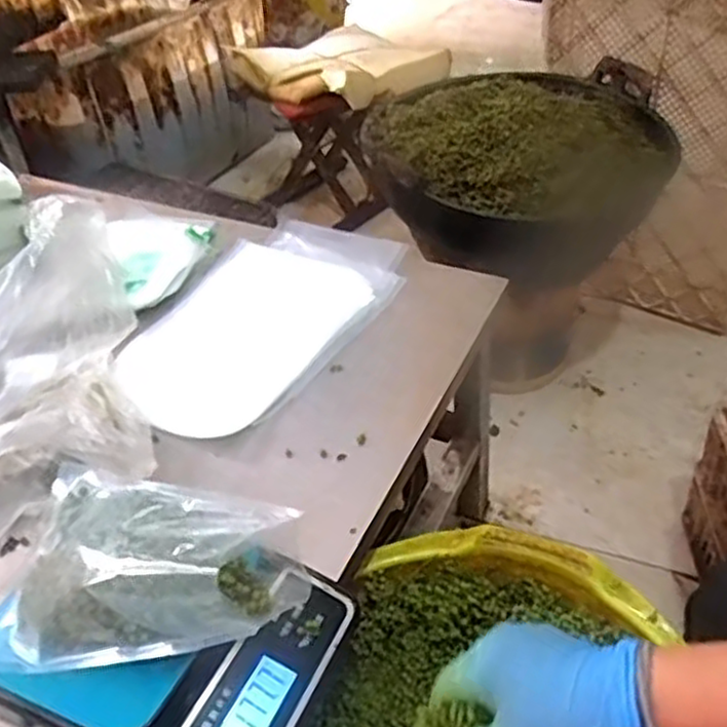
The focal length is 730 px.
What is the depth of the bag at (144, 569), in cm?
46.1
